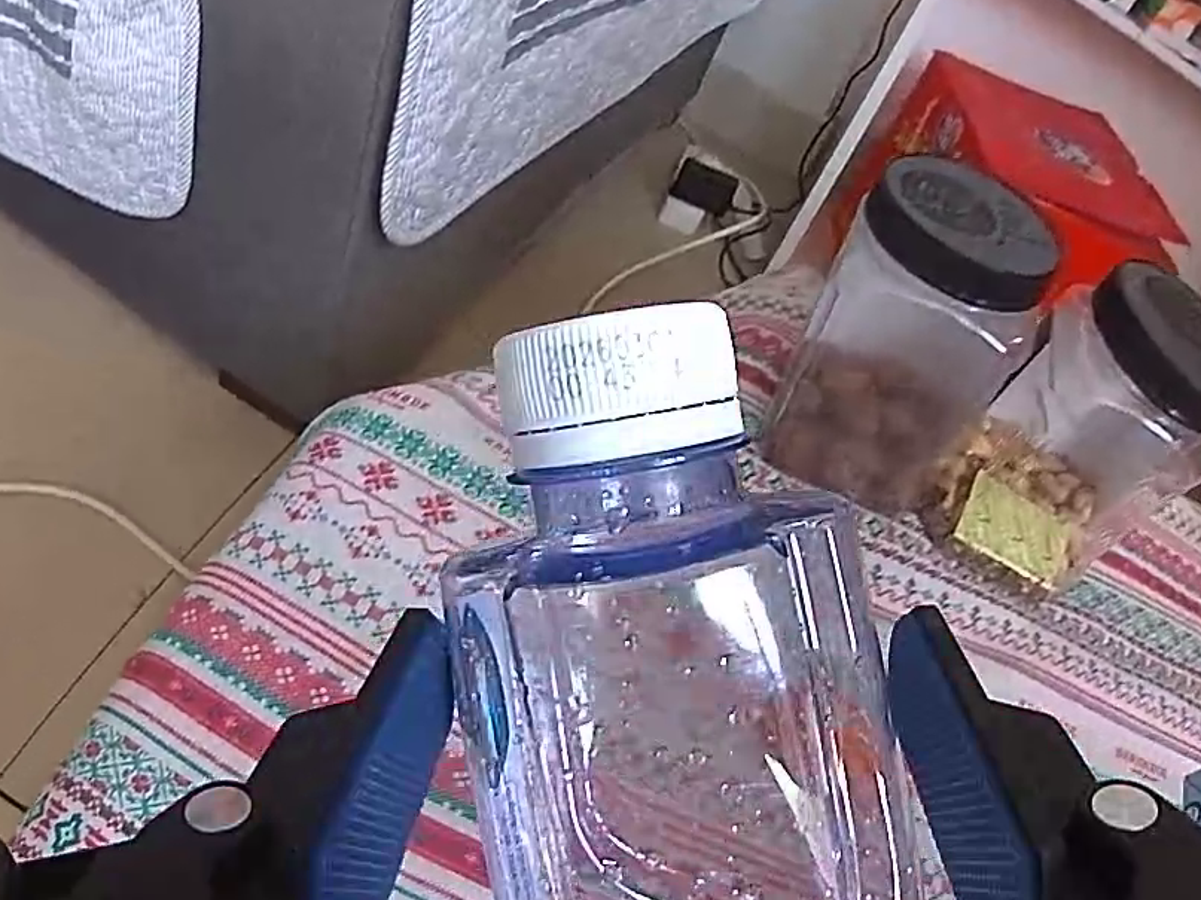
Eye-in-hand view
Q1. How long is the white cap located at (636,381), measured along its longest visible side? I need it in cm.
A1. 2.9 cm.

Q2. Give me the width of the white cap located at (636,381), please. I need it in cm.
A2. 1.7 cm.

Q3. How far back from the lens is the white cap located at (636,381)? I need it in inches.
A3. 4.2 in.

